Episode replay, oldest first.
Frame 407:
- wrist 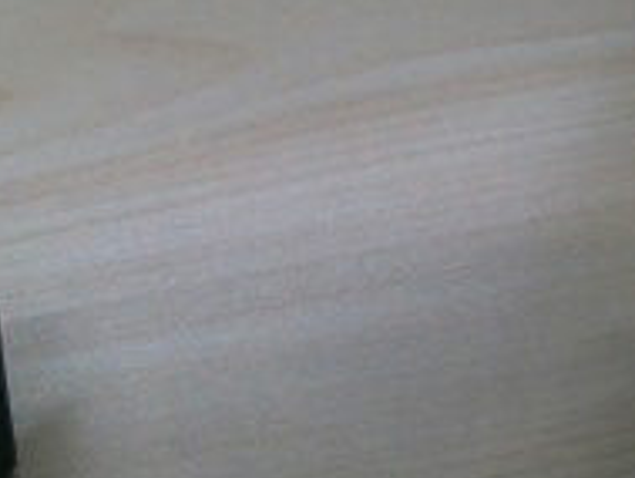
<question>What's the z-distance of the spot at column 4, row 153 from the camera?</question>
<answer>11.8 centimeters</answer>
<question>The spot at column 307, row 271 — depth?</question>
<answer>10.8 centimeters</answer>
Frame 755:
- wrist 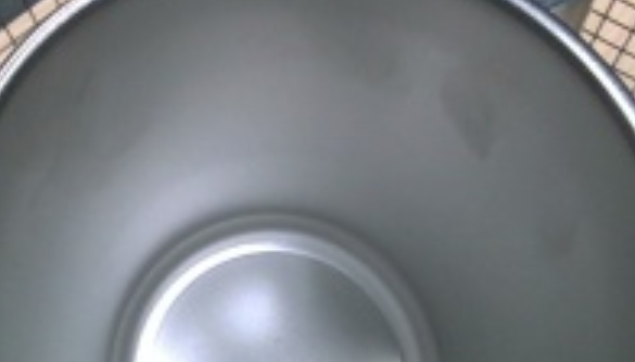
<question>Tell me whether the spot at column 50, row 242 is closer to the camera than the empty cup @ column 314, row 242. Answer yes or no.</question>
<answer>yes</answer>
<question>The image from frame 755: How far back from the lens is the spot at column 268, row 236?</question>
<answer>12.4 centimeters</answer>
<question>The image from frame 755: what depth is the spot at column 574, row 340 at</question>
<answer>9.6 centimeters</answer>
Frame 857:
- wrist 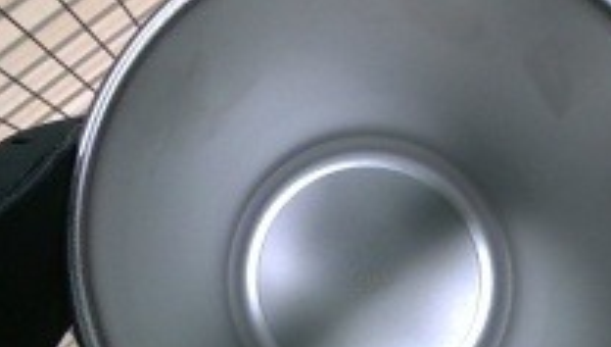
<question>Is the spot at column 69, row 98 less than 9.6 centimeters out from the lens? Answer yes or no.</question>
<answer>no</answer>
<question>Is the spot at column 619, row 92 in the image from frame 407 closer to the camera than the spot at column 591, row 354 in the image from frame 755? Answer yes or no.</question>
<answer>no</answer>
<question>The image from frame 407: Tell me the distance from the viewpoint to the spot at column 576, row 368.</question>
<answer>10.1 centimeters</answer>
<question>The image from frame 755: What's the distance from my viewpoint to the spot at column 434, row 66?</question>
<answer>10.3 centimeters</answer>
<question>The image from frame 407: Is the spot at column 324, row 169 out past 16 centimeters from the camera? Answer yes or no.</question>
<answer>no</answer>
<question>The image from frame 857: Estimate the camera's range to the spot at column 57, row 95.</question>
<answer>24.0 centimeters</answer>
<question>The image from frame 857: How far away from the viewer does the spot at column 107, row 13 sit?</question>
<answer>24.5 centimeters</answer>
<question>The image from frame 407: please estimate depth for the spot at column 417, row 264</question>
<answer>10.9 centimeters</answer>
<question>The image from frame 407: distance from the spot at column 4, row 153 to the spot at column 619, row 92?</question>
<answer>10.3 centimeters</answer>
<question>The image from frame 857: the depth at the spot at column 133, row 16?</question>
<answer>24.0 centimeters</answer>
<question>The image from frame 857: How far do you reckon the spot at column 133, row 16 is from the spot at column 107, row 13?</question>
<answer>1.2 centimeters</answer>
